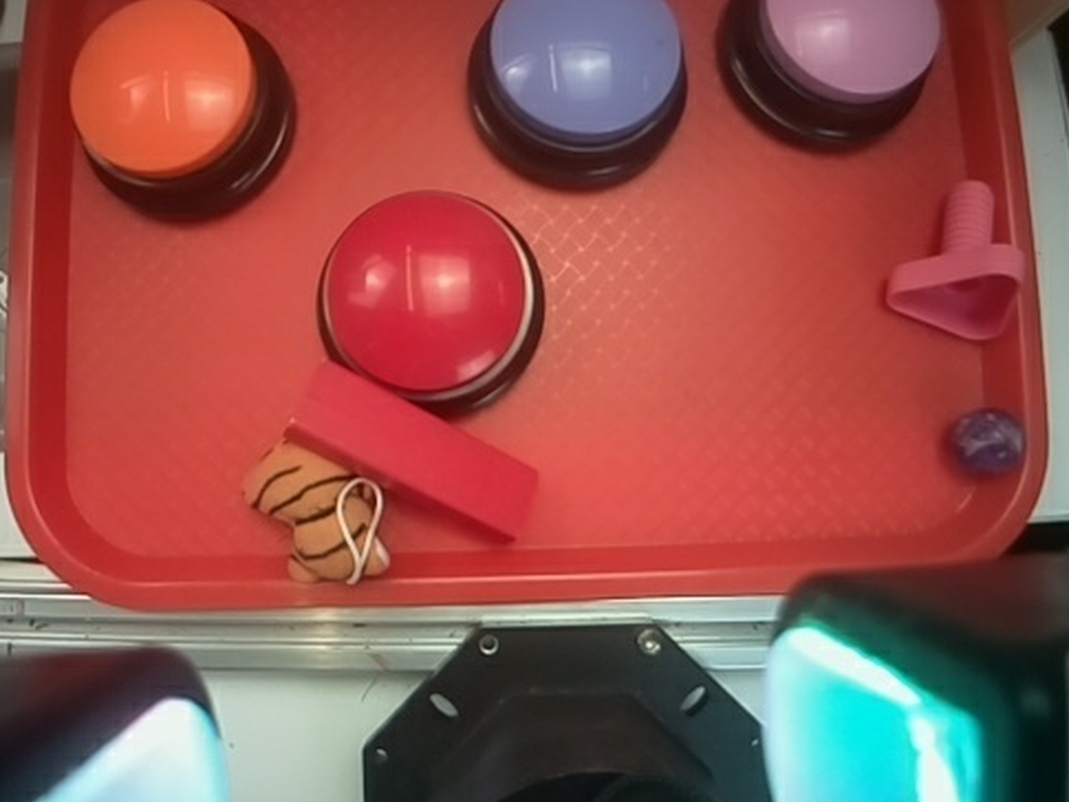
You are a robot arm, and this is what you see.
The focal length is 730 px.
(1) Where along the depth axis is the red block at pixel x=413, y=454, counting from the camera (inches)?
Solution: 10.3 in
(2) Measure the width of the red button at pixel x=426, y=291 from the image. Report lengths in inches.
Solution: 3.2 in
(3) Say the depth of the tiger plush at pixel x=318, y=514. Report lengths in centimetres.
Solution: 25.9 cm
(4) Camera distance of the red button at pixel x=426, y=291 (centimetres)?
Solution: 25.7 cm
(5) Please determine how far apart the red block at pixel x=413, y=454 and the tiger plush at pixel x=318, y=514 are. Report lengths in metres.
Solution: 0.040 m
